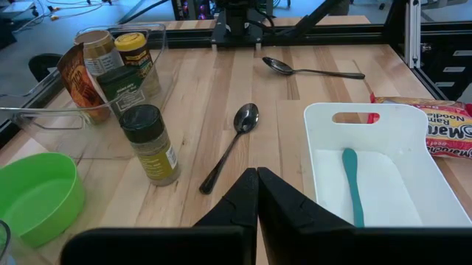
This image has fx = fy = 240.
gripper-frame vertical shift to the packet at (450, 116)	1.1 inches down.
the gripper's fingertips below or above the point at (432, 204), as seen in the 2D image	Above.
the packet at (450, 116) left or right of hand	Right.
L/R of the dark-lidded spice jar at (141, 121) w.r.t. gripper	Left.
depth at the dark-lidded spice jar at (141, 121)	9.9 inches.
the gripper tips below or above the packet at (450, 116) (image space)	Below.
